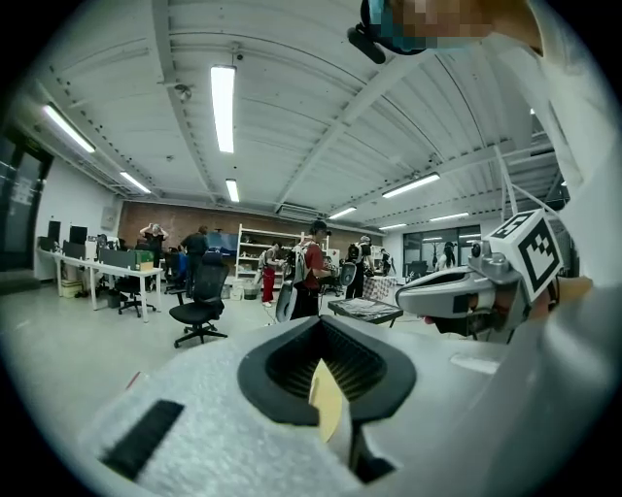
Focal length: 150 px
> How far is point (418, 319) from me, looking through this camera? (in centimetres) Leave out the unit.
236.1
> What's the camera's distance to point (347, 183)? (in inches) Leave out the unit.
127.1
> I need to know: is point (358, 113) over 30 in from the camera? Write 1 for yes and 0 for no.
1
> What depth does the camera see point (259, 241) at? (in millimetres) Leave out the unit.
4667
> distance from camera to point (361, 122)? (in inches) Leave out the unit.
60.6
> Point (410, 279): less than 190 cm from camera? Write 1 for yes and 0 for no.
0
